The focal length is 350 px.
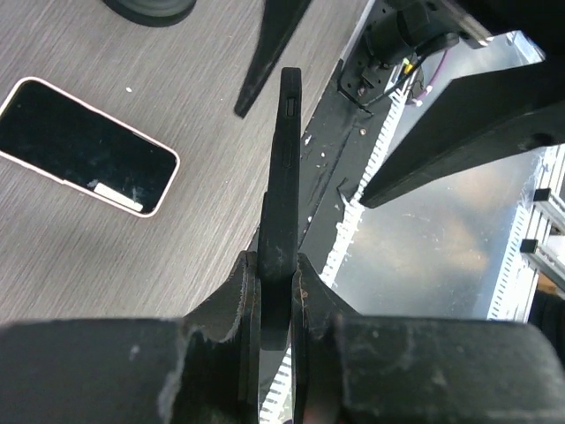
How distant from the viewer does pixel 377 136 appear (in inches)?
19.47

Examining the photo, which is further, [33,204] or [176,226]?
[176,226]

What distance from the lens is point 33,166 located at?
297 mm

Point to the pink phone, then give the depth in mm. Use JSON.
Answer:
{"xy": [84, 146], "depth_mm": 315}

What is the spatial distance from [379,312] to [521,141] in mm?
410

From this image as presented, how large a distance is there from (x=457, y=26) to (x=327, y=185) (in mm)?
307

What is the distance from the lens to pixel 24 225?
0.30 m

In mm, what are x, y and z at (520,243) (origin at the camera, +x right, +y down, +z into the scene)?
(459, 57, 664)

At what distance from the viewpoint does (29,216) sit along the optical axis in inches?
11.89

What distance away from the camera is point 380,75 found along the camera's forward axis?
1.610ft

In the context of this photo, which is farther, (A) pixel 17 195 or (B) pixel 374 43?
(B) pixel 374 43

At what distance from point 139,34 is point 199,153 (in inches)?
5.18

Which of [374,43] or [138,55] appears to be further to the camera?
[374,43]

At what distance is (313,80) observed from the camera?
0.45 m

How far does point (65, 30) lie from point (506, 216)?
0.72 m

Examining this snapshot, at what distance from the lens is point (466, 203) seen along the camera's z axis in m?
0.59

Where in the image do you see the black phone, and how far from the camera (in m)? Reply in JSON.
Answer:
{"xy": [284, 177], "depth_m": 0.133}

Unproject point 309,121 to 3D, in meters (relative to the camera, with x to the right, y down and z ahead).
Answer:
(0.034, -0.118, 0.443)

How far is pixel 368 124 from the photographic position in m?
0.49
